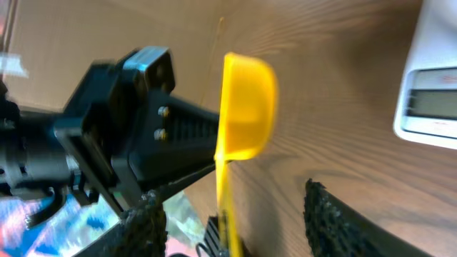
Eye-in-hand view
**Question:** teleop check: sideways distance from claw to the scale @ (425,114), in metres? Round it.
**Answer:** 0.17 m to the right to line up with the scale @ (425,114).

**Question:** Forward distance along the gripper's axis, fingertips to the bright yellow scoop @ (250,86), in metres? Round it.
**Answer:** Something like 0.05 m.

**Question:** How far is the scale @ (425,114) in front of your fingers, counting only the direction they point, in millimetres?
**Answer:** 109 mm forward.

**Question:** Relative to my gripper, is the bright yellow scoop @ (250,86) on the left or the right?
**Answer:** Pretty sure it's right.

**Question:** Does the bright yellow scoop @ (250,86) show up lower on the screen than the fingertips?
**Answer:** No.

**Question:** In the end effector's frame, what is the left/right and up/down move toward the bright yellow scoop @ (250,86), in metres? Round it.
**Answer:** To center the bright yellow scoop @ (250,86) on the tool axis, the gripper moves 0.01 m to the right and 0.04 m up.

